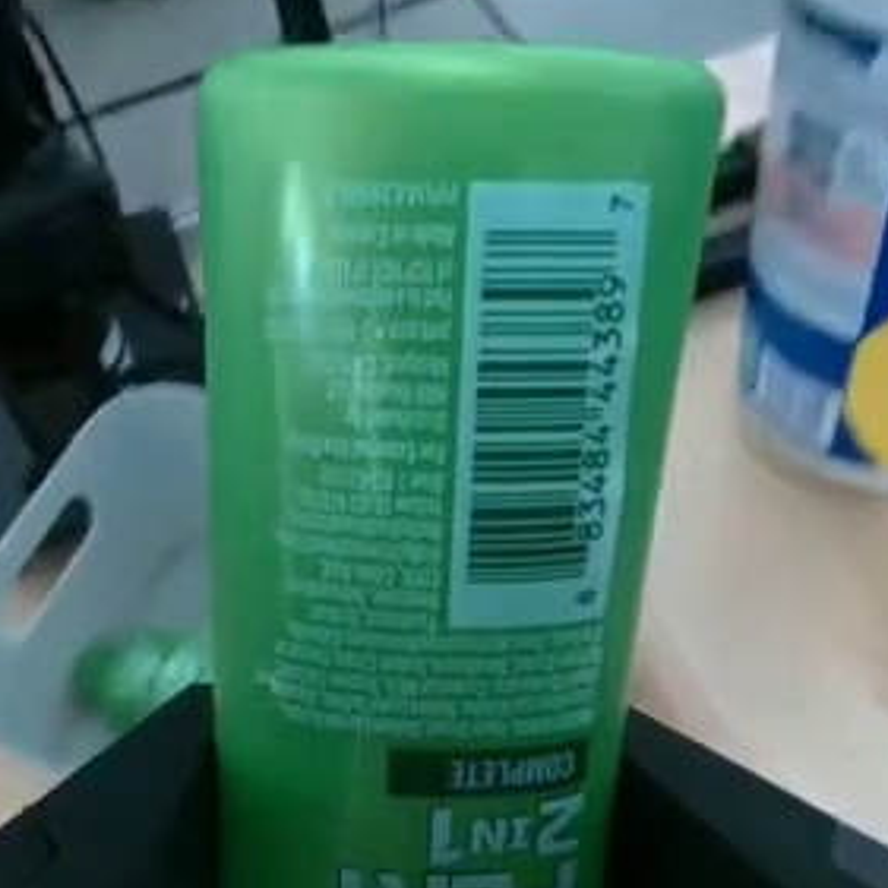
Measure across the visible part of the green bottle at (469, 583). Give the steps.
Physical size: about 3.4 cm
Edges: (216, 583), (639, 583)
Apparent size = 639 - 216 = 423 px
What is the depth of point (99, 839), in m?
0.070
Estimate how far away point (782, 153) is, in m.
0.302
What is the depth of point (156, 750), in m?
0.087
